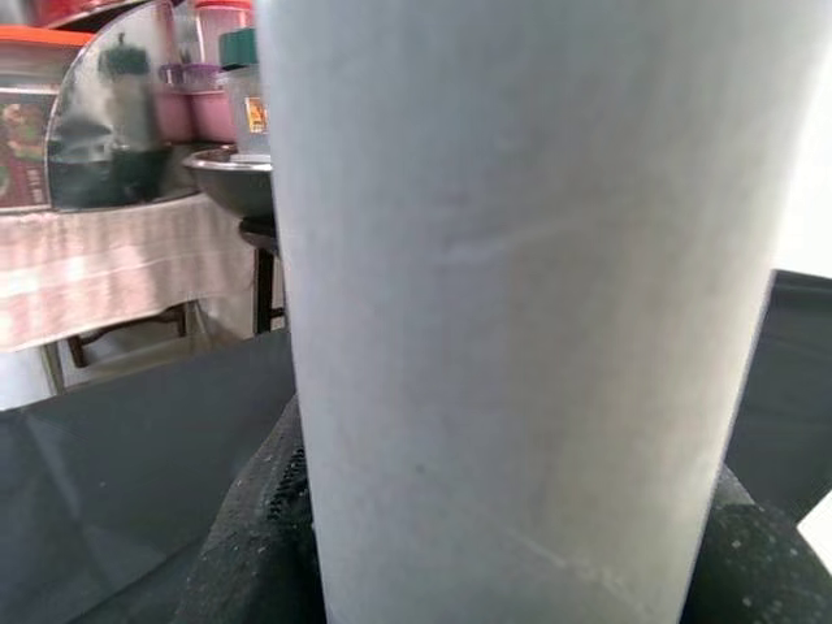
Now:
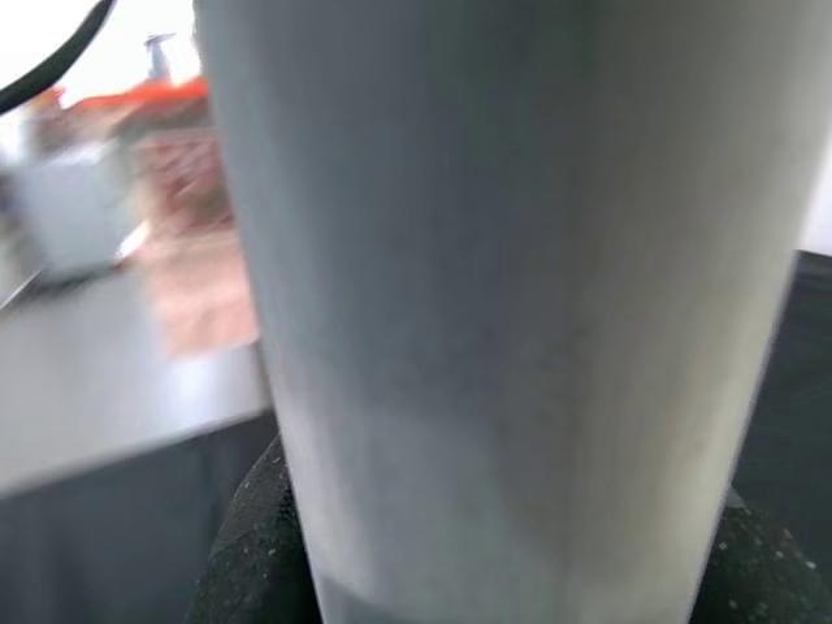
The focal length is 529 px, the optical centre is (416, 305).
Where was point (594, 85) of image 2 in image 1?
out of view
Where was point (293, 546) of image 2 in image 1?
on the gripper
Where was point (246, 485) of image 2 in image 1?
on the gripper
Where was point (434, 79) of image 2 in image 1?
out of view
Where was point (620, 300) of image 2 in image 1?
out of view
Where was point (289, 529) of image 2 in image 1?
on the gripper
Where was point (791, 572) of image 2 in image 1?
on the gripper
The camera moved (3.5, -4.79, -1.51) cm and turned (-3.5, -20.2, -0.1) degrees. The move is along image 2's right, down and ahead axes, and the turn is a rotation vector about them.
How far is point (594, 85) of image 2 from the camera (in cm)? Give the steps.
In image 1: out of view, so can't triangulate
Depth ≈ 3.9 cm
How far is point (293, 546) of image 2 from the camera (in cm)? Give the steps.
In image 1: it moves with the camera, so can't triangulate
Depth ≈ 6.6 cm
